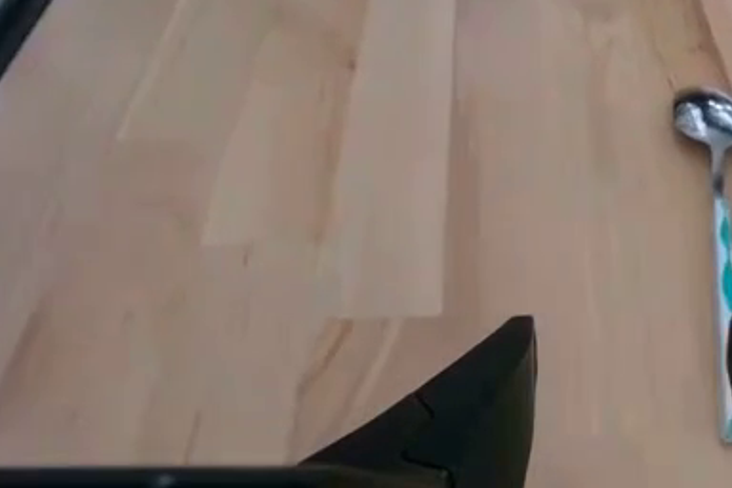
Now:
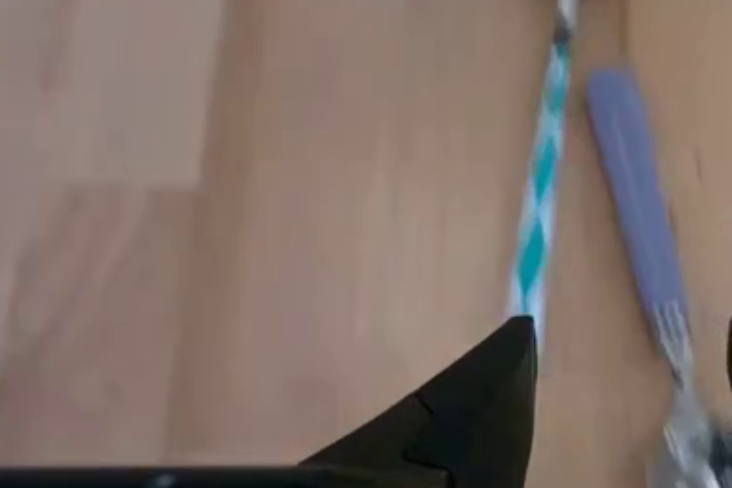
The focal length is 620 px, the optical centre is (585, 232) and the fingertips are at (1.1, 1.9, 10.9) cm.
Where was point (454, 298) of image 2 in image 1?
[670, 401]
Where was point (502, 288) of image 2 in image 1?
[716, 400]
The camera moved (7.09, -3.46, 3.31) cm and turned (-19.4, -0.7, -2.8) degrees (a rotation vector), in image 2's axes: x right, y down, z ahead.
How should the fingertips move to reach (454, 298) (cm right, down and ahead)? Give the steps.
In image 1: (670, 401)
Lens distortion: small
Without the rotation = (670, 401) rotated by (19.4, 0.7, 2.8) degrees = (672, 191)
Shift in x = 672 − 454 = 218 px
Pixels from centre = 672 − 585 = 87 px
Depth = (focal length × move right − pixels from centre × move ahead) / shift = (620 × 7.09 − 87 × 3.31) / 218 = (4395.8 − 287.97) / 218 = 4107.83 / 218 = 18.8 cm
Right of the camera = (x − centre x) × depth / focal length = (454 − 585) × 18.8 / 620 = -4.0 cm
Down from the camera = (y − centre y) × depth / focal length = (298 − 232) × 18.8 / 620 = 2.0 cm
Offset = (right, down, depth) − fingertips = (-4.0, 2.0, 18.8) − (1.1, 1.9, 10.9) = (-5.1, 0.1, 7.9) cm
Would closing now pinch that exact spot? no
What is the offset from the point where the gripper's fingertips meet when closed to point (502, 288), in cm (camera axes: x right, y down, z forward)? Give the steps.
In image 1: (716, 400)
Lens distortion: small
Without the rotation = (716, 400) rotated by (19.4, 0.7, 2.8) degrees = (716, 192)
Shift in x = 716 − 502 = 214 px
Pixels from centre = 716 − 585 = 131 px
Depth = (focal length × move right − pixels from centre × move ahead) / shift = (620 × 7.09 − 131 × 3.31) / 214 = (4395.8 − 433.61) / 214 = 3962.19 / 214 = 18.5 cm
Right of the camera = (x − centre x) × depth / focal length = (502 − 585) × 18.5 / 620 = -2.5 cm
Down from the camera = (y − centre y) × depth / focal length = (288 − 232) × 18.5 / 620 = 1.7 cm
Offset = (right, down, depth) − fingertips = (-2.5, 1.7, 18.5) − (1.1, 1.9, 10.9) = (-3.6, -0.2, 7.6) cm
Would closing now pinch that exact spot? no
